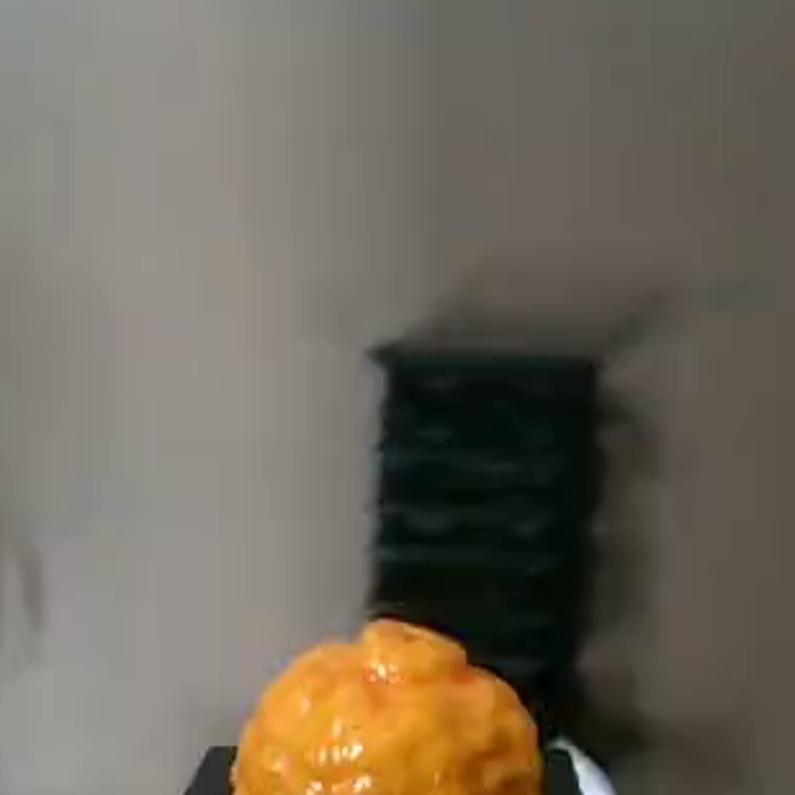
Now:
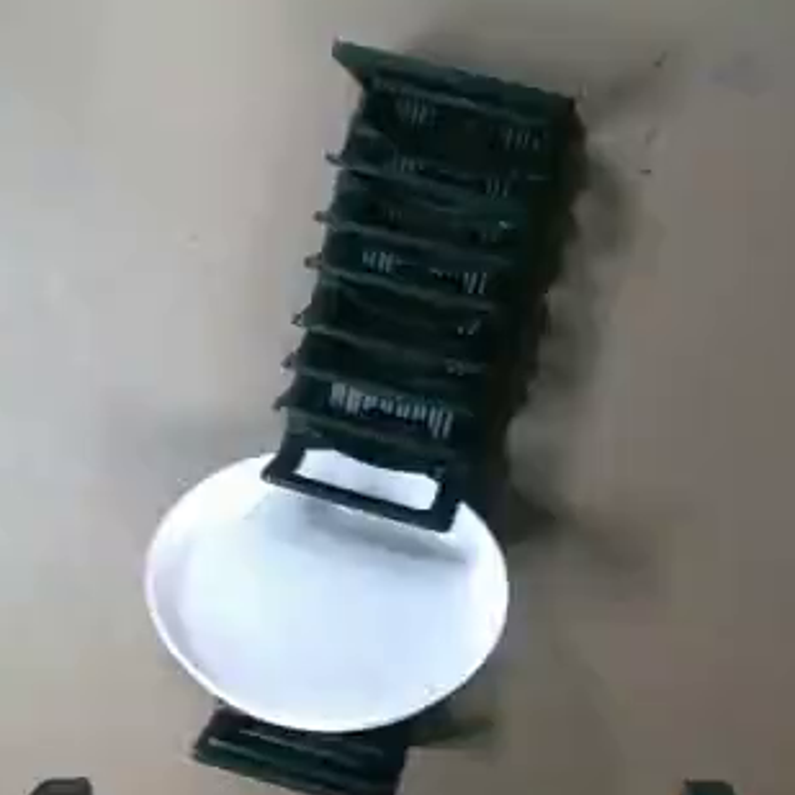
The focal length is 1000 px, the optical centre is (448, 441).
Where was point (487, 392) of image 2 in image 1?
[553, 631]
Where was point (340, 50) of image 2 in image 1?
[369, 355]
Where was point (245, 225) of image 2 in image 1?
[294, 512]
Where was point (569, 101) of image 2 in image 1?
[588, 361]
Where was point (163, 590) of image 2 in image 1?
out of view
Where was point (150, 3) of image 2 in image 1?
[174, 330]
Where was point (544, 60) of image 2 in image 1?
[546, 318]
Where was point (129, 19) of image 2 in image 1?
[157, 346]
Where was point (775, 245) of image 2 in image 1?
[792, 443]
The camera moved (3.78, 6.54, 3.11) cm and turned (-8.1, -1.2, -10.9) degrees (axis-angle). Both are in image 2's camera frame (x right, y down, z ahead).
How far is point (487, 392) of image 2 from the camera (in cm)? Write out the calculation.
Match in image 1: (553, 631)
Lens distortion: small
Corrected for the turn = (553, 631) rotated by (8.1, 1.2, 10.9) degrees = (548, 507)
Disparity in y = 507 − 392 = 115 px
Pixels from centre = 507 − 441 = 66 px
Depth = (focal length × move down − pixels from centre × move ahead) ÷ disparity = (1000 × 6.54 − 66 × 3.11) ÷ 115 = (6540 − 205.26) ÷ 115 = 6334.74 ÷ 115 = 55.1 cm
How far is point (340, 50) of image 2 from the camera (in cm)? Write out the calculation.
Match in image 1: (369, 355)
Lens distortion: small
Corrected for the turn = (369, 355) rotated by (8.1, 1.2, 10.9) degrees = (420, 199)
Disparity in y = 199 − 50 = 149 px
Pixels from centre = 199 − 441 = -242 px
Depth = (focal length × move down − pixels from centre × move ahead) ÷ disparity = (1000 × 6.54 − (-242) × 3.11) ÷ 149 = (6540 − (-752.62)) ÷ 149 = 7292.62 ÷ 149 = 48.9 cm
